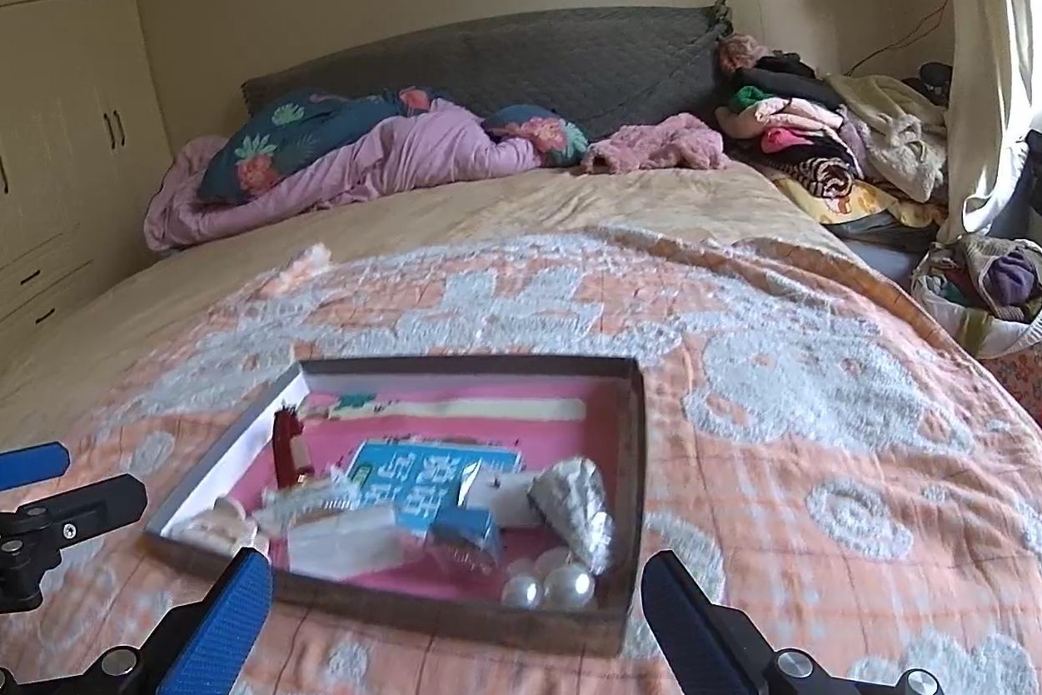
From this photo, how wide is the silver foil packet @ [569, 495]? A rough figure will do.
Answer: 3 centimeters
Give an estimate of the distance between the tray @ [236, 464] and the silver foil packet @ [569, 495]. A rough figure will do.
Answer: 27 centimeters
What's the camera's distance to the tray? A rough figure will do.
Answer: 38 centimeters
